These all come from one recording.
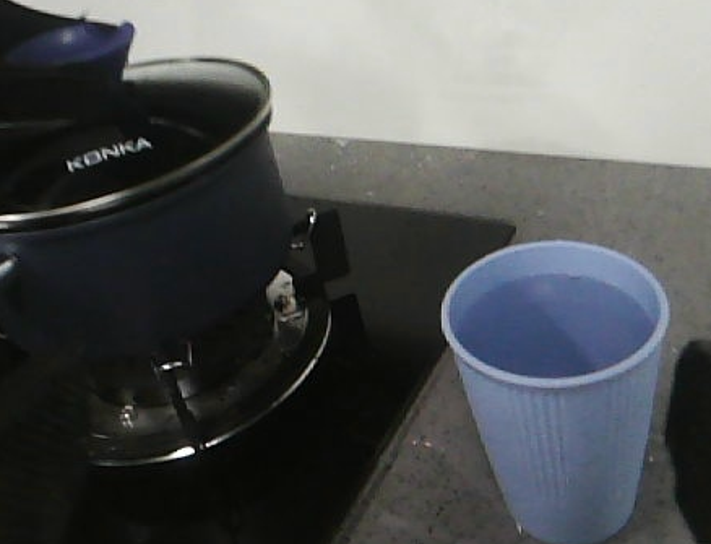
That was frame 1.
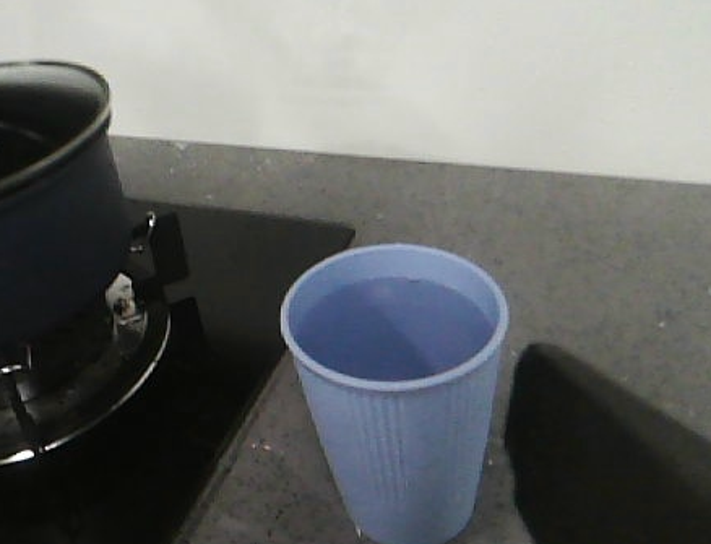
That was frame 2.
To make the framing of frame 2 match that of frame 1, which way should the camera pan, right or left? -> left
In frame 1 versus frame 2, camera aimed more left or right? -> left
